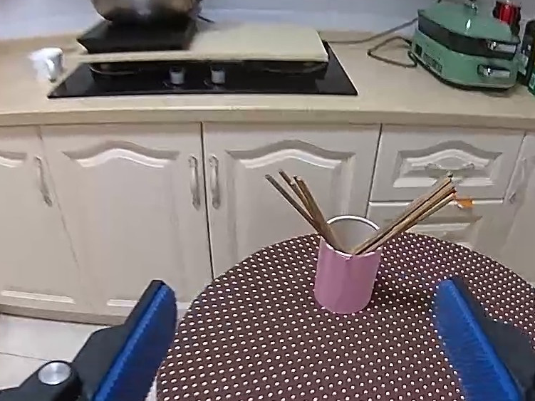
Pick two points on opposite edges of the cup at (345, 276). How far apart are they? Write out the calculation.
True span ≈ 13.3 cm
Opposite edges: (340, 314), (355, 216)
Span in the image = √((355 − 340)² + (314 − 216)²) = 99 px
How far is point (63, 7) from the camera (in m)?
1.273
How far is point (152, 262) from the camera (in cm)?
113.4
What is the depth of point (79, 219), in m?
1.037
